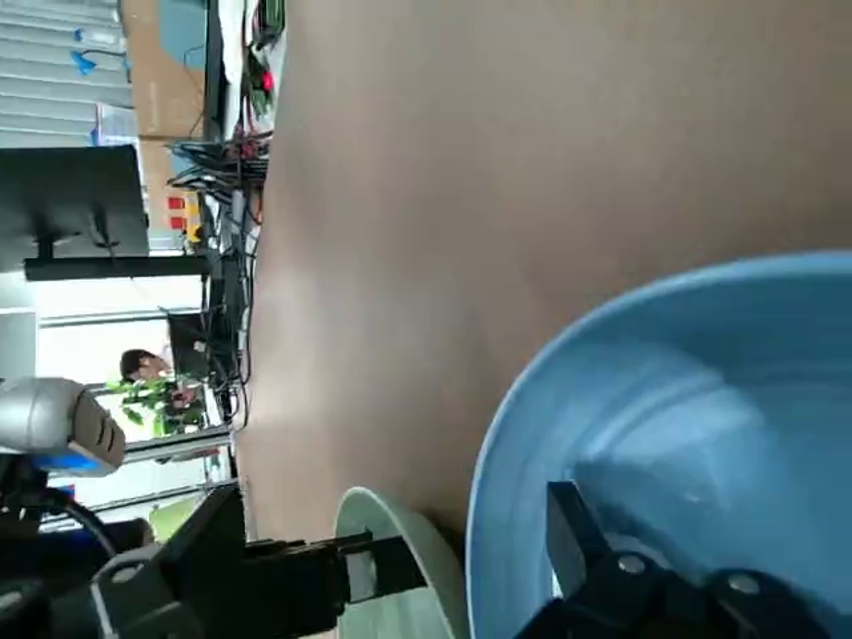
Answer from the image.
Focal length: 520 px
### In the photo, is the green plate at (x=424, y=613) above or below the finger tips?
Below.

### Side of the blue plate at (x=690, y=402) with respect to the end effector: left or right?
Right.

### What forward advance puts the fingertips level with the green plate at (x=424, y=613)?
About 7.7 centimetres.

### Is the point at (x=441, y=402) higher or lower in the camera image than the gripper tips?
Higher.

